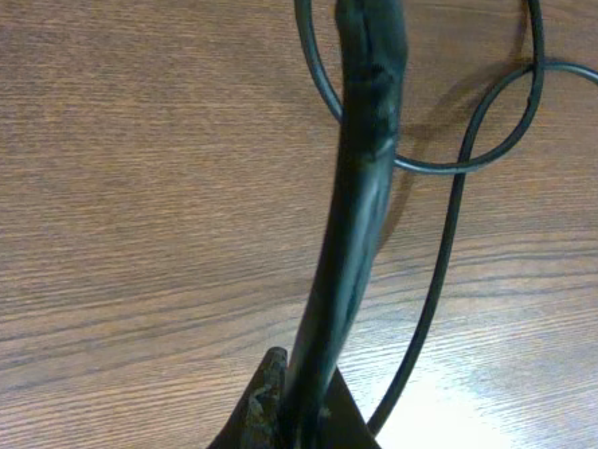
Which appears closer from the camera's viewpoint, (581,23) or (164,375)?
(164,375)

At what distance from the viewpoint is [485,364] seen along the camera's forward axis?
0.26 m

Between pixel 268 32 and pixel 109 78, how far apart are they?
2.97 inches

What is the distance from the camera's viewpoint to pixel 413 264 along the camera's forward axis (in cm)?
23.9

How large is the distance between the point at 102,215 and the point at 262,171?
0.242 feet

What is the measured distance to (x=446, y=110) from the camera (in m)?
0.24

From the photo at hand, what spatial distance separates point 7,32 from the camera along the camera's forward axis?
0.17 m

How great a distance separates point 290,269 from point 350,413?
0.15 m

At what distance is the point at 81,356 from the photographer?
19.0cm

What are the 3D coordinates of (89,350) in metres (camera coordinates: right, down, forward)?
(-0.091, 0.055, 0.191)

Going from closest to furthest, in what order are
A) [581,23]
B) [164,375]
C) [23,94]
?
[23,94] → [164,375] → [581,23]

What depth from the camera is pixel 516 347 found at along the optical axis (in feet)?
0.87

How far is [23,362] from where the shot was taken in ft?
0.60

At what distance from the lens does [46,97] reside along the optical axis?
0.592ft

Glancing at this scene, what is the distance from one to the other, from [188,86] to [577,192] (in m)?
0.24

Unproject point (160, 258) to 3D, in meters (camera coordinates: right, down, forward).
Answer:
(-0.062, 0.015, 0.198)

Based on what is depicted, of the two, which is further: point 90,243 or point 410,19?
point 410,19

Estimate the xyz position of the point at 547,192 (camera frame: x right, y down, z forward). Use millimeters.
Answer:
(154, -20, 266)

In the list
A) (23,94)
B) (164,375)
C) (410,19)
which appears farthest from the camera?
(410,19)

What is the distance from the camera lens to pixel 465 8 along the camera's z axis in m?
0.24

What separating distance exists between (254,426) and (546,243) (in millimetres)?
261

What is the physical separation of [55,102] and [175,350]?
119 millimetres

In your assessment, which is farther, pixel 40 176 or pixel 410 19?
pixel 410 19
